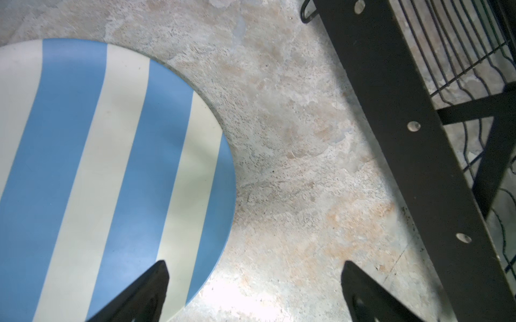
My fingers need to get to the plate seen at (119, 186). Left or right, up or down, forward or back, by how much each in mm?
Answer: 101 left, 13 up and 56 forward
